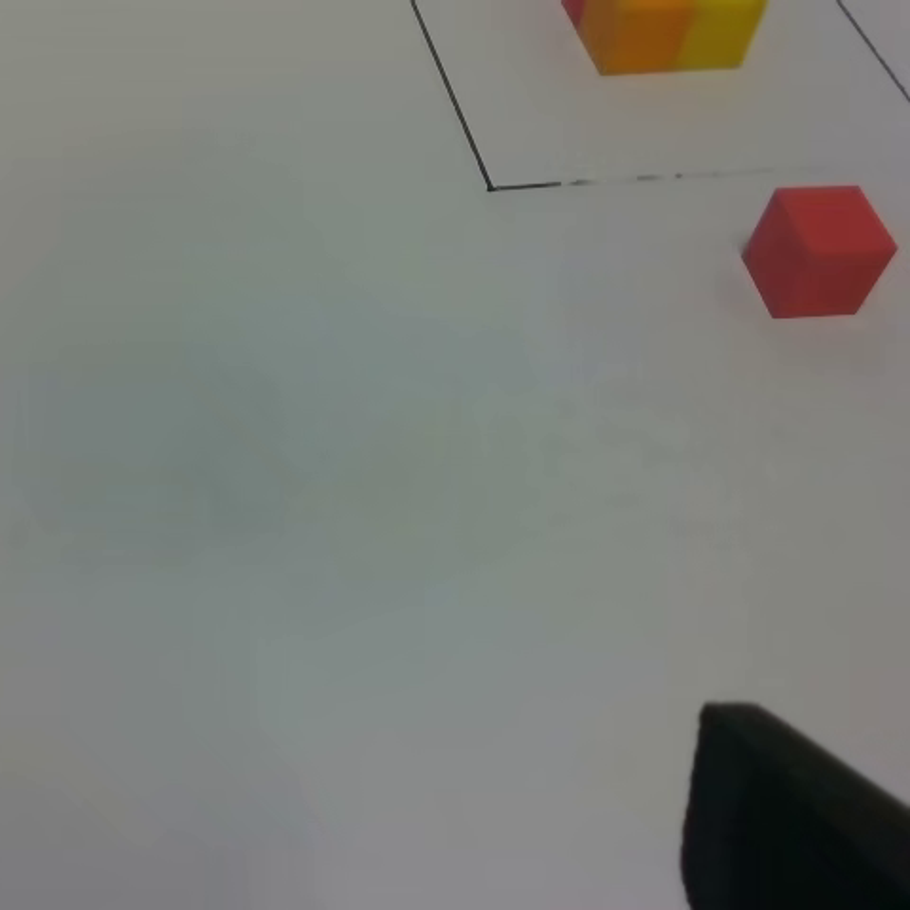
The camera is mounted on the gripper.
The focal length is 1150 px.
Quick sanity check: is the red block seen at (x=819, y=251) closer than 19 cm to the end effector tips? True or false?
False.
